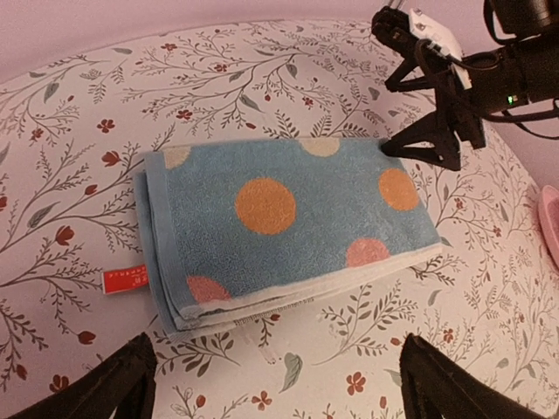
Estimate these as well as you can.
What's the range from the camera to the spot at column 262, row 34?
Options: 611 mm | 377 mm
377 mm
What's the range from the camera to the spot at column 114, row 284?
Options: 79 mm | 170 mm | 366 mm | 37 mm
170 mm
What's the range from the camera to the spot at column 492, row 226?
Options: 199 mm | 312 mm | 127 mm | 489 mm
312 mm
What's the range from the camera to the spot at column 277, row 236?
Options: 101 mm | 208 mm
208 mm
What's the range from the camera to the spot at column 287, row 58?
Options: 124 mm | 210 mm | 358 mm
358 mm
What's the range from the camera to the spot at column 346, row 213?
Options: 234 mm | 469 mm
234 mm
